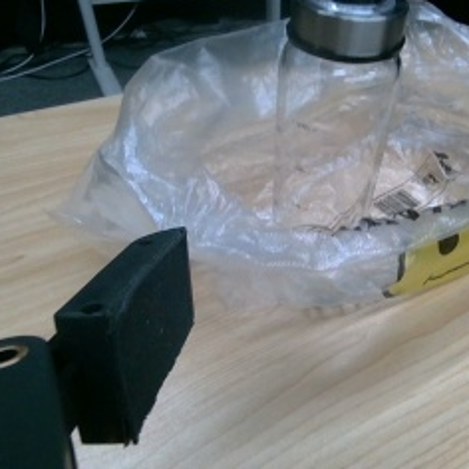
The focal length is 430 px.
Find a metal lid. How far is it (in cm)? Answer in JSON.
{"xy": [346, 24], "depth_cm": 16.7}
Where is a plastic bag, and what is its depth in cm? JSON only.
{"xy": [177, 173], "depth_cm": 20.8}
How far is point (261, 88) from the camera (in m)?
0.329
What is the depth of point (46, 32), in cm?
168.0
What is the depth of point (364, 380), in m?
0.238
